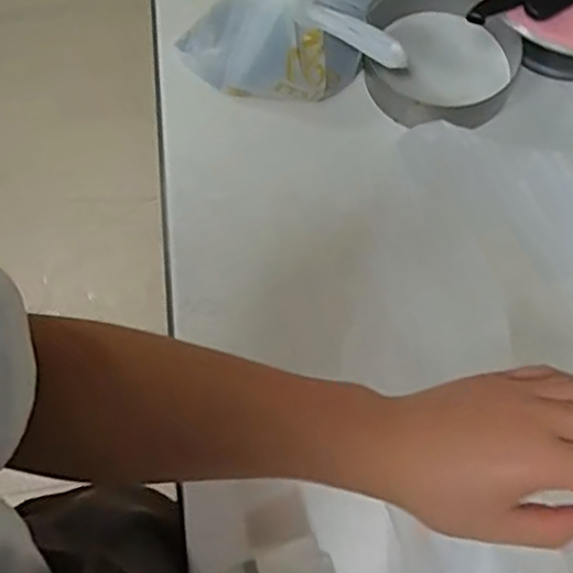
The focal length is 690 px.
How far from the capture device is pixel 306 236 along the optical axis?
0.670 m

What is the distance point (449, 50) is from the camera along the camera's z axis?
0.789 m

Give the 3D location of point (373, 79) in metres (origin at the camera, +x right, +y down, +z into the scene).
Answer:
(0.098, -0.235, 0.753)

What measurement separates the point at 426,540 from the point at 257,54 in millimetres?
488

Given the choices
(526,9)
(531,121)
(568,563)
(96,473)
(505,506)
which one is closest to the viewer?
(505,506)

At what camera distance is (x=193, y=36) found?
2.538 feet

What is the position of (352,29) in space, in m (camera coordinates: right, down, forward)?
(0.066, -0.261, 0.664)

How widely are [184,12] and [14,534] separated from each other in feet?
2.193

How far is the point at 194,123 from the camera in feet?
2.541

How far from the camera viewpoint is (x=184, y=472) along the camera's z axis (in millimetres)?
426

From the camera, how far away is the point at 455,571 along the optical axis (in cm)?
50.9

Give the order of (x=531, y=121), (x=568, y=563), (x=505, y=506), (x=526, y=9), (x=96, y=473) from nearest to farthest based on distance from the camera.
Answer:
(x=505, y=506), (x=96, y=473), (x=568, y=563), (x=526, y=9), (x=531, y=121)

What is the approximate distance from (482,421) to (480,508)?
0.143 feet

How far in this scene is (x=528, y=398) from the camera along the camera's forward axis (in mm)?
391

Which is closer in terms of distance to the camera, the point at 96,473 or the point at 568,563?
the point at 96,473

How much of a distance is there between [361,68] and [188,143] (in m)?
0.214

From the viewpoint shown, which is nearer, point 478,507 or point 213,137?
point 478,507

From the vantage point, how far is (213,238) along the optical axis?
0.730 meters

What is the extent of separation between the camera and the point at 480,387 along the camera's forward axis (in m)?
0.406

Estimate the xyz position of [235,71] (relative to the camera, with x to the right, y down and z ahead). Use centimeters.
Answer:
(-5.6, -23.8, 73.8)

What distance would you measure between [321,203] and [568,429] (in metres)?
0.354

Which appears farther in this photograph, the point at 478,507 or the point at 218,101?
the point at 218,101

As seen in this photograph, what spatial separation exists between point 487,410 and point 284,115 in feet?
1.521
